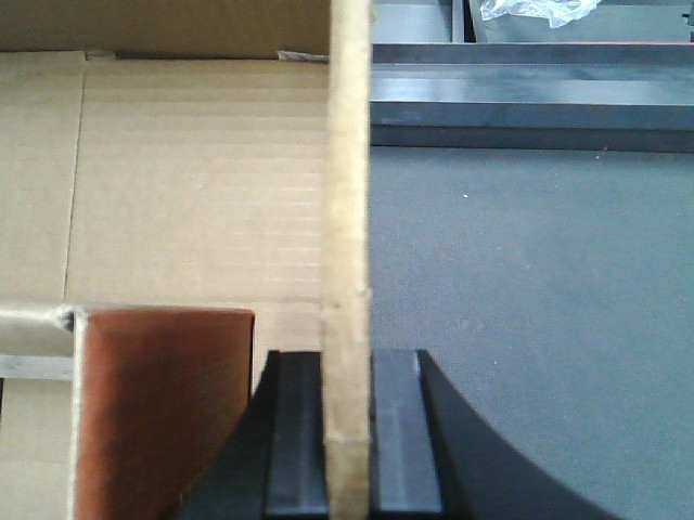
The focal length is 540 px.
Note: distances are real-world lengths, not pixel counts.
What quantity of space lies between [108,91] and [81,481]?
0.783 ft

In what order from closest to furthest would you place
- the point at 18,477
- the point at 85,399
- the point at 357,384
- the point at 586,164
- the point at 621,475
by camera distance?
the point at 357,384, the point at 85,399, the point at 18,477, the point at 621,475, the point at 586,164

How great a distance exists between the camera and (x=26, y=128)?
29.1cm

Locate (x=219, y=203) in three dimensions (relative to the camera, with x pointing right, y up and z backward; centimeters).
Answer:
(-6.8, 2.1, -28.2)

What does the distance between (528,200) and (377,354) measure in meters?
0.63

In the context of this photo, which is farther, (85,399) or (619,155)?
(619,155)

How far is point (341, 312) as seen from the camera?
0.08 metres

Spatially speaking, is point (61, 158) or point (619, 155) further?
point (619, 155)

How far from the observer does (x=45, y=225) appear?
282 millimetres

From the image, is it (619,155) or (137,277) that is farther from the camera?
(619,155)

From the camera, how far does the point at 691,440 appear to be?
48.7cm

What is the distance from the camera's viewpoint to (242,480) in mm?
73

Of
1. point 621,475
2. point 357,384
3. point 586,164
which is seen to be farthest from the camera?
point 586,164

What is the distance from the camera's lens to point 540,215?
66.6cm

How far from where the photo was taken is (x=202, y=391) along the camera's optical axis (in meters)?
0.17

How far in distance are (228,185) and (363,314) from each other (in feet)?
0.71

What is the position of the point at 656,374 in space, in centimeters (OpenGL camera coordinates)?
(30.1, -12.8, -52.7)

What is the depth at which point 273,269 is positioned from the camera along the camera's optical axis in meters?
0.27

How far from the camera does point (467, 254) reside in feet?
2.08

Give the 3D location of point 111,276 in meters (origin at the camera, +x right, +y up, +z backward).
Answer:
(-0.121, -0.017, -0.275)

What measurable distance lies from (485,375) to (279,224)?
0.35 m
